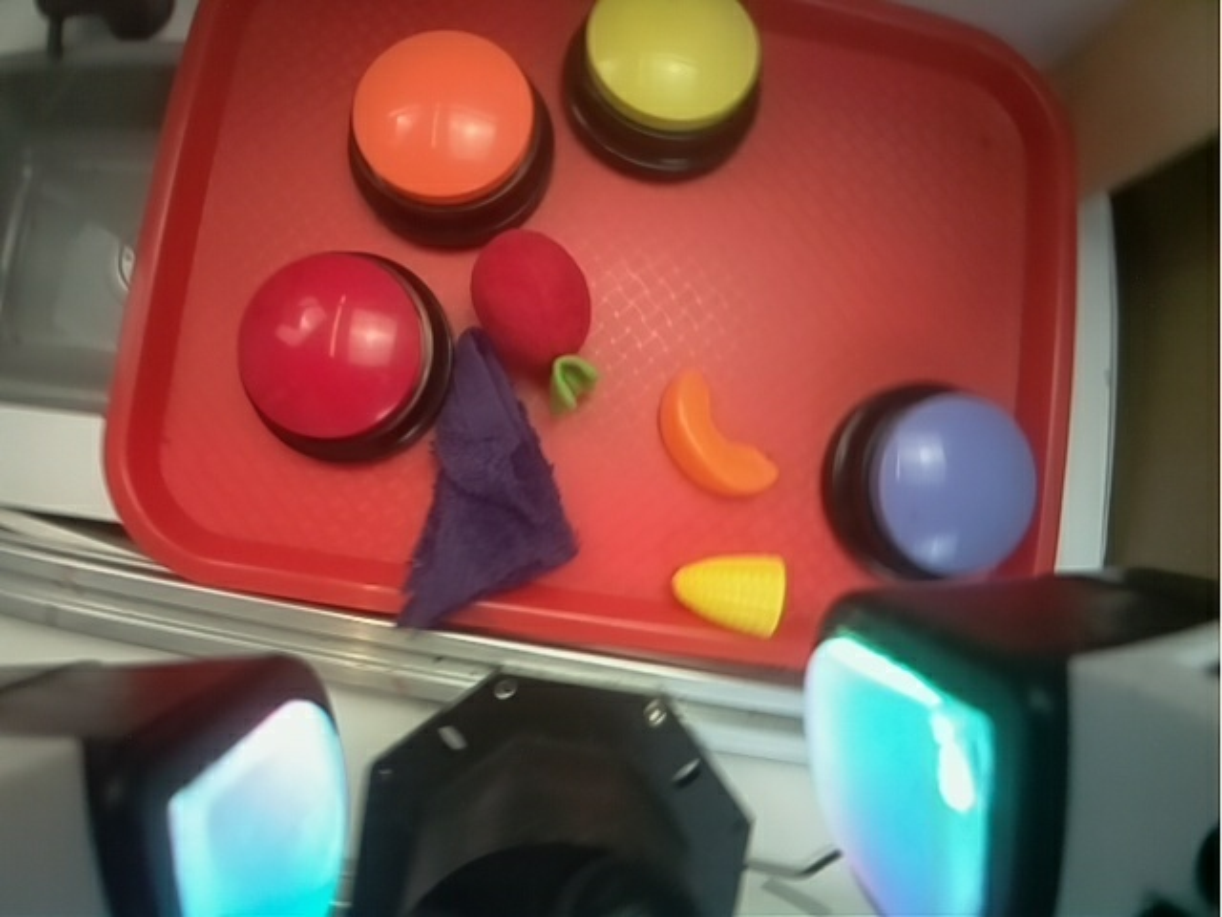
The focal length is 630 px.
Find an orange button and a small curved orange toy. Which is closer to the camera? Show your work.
Orange button: pixel (445, 121), depth: about 23.6 cm
Small curved orange toy: pixel (711, 436), depth: about 26.1 cm
Comparison: 23.6 < 26.1
Closer: orange button
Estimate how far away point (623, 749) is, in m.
0.242
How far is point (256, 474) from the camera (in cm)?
26.3
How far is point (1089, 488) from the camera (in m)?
0.285
